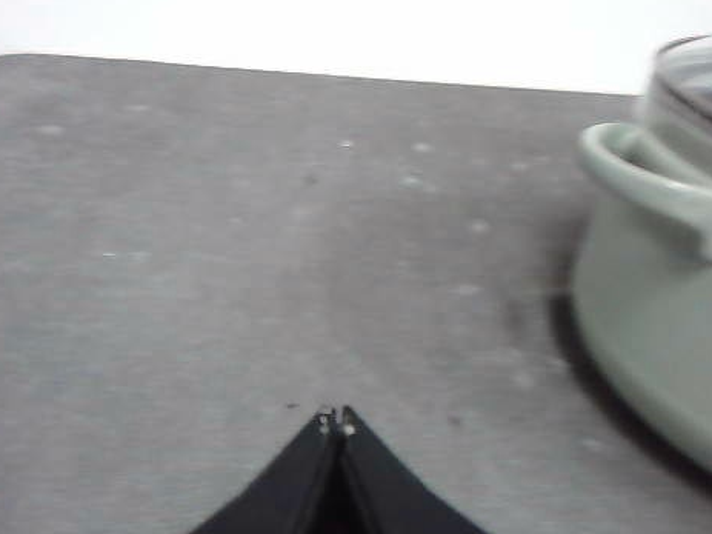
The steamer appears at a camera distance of 0.250 metres.
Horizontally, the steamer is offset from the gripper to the right.
